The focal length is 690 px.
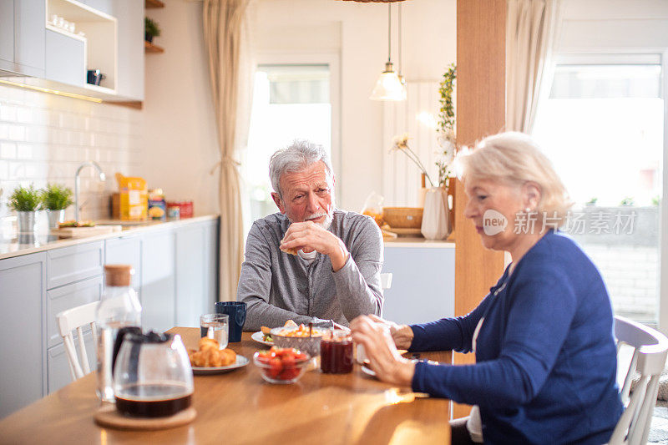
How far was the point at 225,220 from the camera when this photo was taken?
5.49 metres

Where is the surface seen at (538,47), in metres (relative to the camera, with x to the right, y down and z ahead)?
(1.52, -1.30, 5.12)

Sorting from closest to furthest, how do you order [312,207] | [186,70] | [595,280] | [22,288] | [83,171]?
[595,280] → [312,207] → [22,288] → [83,171] → [186,70]

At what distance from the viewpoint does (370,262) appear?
2283 millimetres

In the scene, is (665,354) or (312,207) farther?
(312,207)

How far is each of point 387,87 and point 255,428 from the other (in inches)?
139

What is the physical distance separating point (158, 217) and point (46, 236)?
146 cm

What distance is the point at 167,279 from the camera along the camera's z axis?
4609 mm

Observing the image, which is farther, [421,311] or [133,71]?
[133,71]

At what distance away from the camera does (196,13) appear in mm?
5543

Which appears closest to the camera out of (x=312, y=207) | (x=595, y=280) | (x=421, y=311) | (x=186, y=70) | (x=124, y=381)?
(x=124, y=381)

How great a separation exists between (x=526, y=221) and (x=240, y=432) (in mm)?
783

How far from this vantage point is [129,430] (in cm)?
120

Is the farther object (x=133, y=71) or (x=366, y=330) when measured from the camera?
(x=133, y=71)

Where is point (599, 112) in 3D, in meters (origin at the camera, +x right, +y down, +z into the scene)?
(2.07, -0.86, 5.39)

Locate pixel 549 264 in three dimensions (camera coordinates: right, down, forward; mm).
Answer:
(445, 86, 1424)

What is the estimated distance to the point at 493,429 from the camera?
4.79 feet

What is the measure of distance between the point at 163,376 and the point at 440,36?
15.0ft

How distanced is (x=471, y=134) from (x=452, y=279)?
4.06 ft

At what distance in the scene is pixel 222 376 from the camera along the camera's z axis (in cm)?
155

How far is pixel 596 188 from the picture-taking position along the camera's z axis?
17.8 ft

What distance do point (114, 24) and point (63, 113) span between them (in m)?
0.66

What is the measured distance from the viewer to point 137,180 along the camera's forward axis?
4.95 metres
